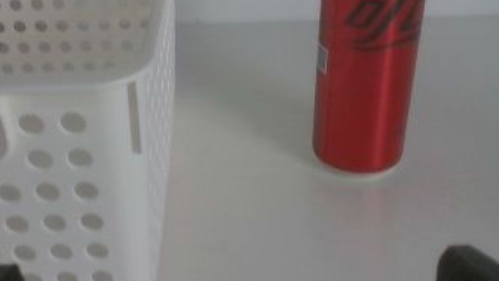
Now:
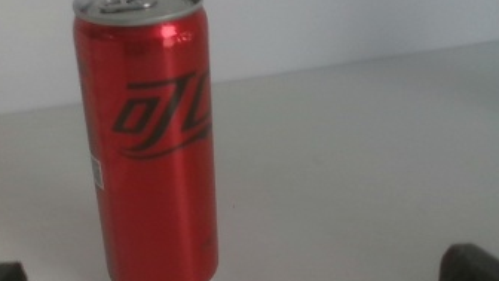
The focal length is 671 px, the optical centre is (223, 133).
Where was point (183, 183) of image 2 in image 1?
[390, 75]
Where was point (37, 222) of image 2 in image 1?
[253, 105]
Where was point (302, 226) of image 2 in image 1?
[477, 140]
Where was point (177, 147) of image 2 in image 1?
[390, 45]
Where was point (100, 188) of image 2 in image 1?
[321, 71]
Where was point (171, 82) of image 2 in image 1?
out of view
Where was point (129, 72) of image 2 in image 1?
out of view
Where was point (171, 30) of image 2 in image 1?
out of view
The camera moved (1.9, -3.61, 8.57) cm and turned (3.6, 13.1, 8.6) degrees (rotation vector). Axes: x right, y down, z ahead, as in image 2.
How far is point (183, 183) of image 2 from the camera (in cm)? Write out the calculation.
Match in image 1: (390, 75)
Lens distortion: small
Without the rotation = (390, 75) rotated by (-3.6, -13.1, -8.6) degrees = (226, 106)
Shift in y = 106 - 183 = -77 px
Pixels from centre = 106 - 133 = -27 px
Depth = (focal length * move down - pixels from centre * move ahead) / shift = (671 * (-3.61) - (-27) * 8.57) / (-77) = (-2422.31 - (-231.39)) / (-77) = -2190.92 / (-77) = 28.5 cm
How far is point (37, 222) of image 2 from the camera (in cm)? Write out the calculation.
Match in image 1: (253, 105)
Lens distortion: small
Without the rotation = (253, 105) rotated by (-3.6, -13.1, -8.6) degrees = (97, 155)
Shift in y = 155 - 222 = -67 px
Pixels from centre = 155 - 133 = 22 px
Depth = (focal length * move down - pixels from centre * move ahead) / shift = (671 * (-3.61) - 22 * 8.57) / (-67) = (-2422.31 - 188.54) / (-67) = -2610.85 / (-67) = 39.0 cm
